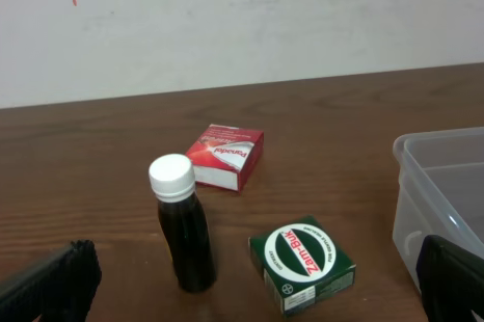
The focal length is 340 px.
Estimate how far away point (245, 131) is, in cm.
41.3
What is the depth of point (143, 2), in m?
0.529
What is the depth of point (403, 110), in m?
0.498
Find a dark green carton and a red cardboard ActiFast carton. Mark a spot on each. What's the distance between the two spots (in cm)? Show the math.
Dark green carton: pixel (305, 268), depth ≈ 25.0 cm
Red cardboard ActiFast carton: pixel (224, 152), depth ≈ 37.6 cm
Offset in the image plane ≈ 10.6 cm
Depth offset = 37.6 − 25.0 = 12.6 cm
Distance = √(offset in the image plane² + depth offset²) = √(10.6² + 12.6²) = 16.5 cm
